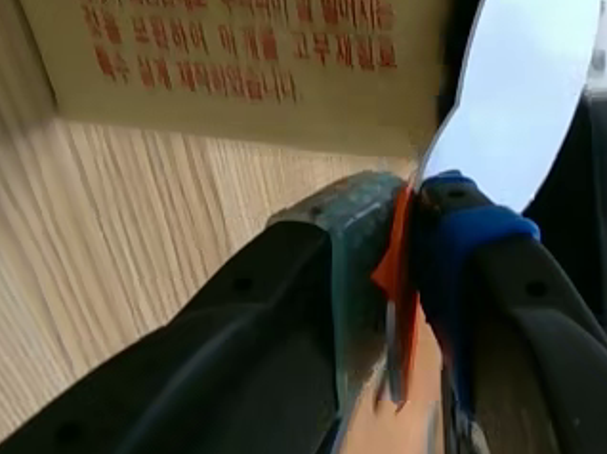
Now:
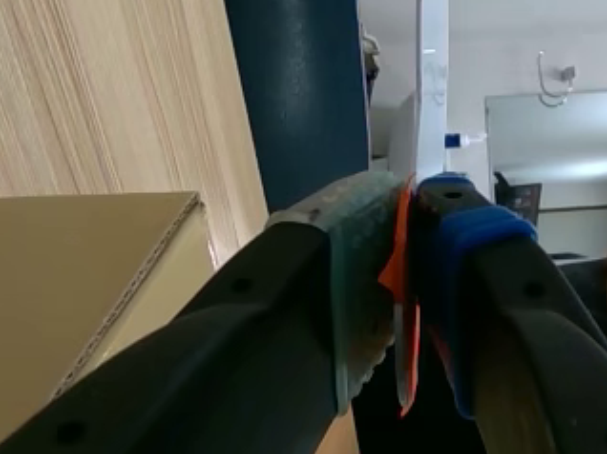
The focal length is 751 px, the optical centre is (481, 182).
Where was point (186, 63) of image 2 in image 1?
out of view
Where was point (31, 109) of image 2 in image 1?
out of view
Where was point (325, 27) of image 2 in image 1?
out of view
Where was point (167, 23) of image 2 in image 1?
out of view
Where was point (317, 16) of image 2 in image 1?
out of view
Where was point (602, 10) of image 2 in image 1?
out of view
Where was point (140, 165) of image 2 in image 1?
out of view
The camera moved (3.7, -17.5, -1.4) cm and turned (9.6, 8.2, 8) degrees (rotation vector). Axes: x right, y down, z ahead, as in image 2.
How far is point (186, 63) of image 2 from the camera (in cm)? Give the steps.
Match in image 1: out of view, so can't triangulate
Estimated depth ≈ 43.4 cm
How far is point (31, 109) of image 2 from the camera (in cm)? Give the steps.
Match in image 1: out of view, so can't triangulate
Estimated depth ≈ 28.3 cm
